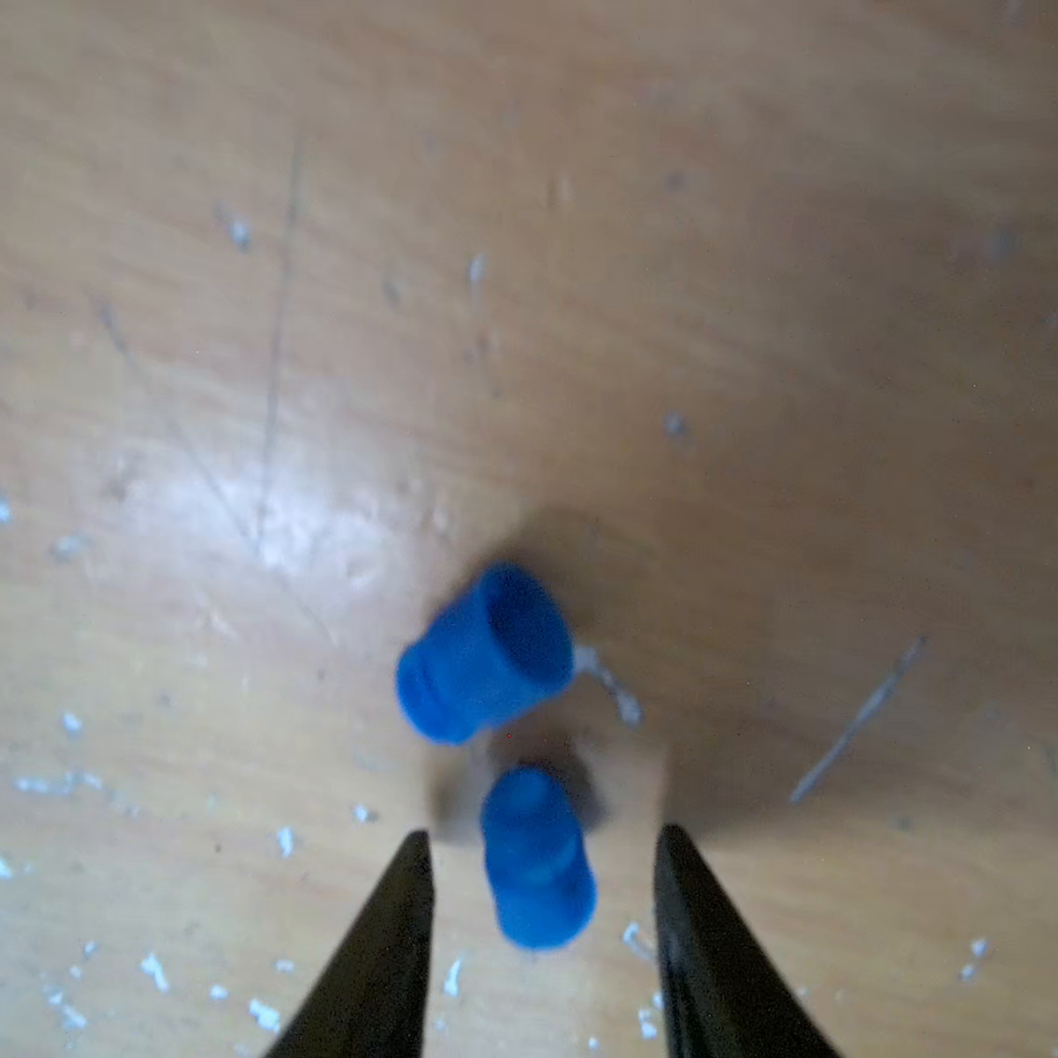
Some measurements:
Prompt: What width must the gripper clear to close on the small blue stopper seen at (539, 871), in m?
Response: Around 0.014m, I'd say.

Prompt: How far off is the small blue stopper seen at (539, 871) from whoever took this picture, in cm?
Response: Approximately 8.0cm.

